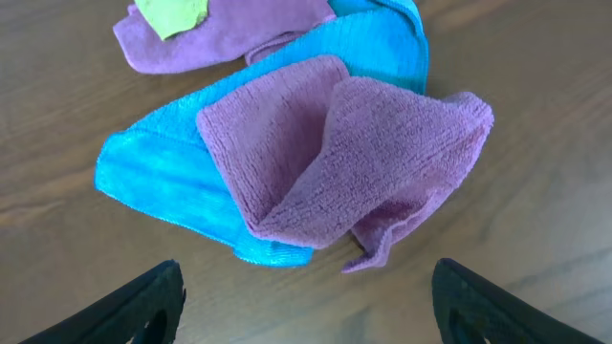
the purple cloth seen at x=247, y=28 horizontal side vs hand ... left
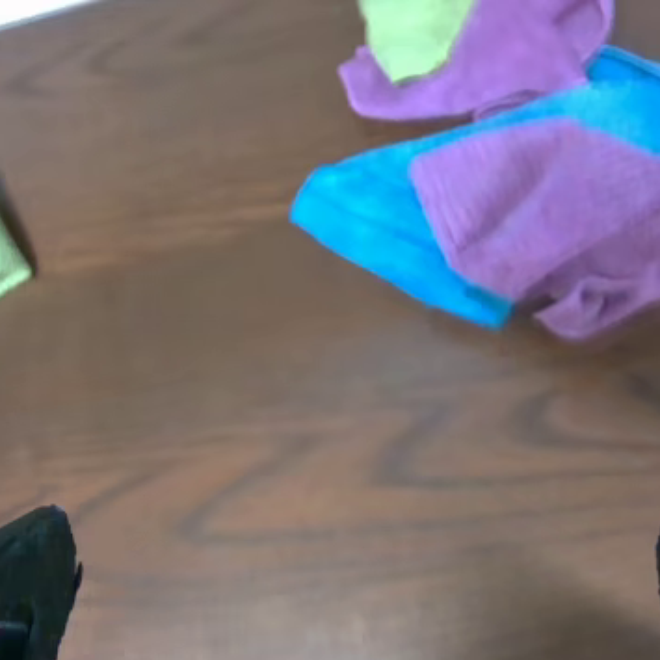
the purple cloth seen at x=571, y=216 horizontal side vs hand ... right
